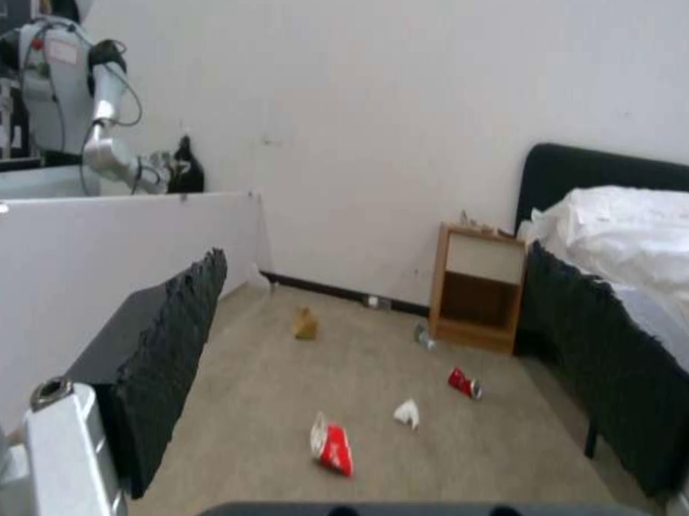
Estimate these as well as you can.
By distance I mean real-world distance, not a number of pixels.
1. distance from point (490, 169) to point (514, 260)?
Around 46 centimetres
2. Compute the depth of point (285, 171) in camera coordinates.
Around 222 centimetres
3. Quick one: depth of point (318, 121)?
Around 216 centimetres
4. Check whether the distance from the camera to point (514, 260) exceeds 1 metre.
Yes
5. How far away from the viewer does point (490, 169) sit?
Around 204 centimetres
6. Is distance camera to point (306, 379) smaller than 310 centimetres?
Yes
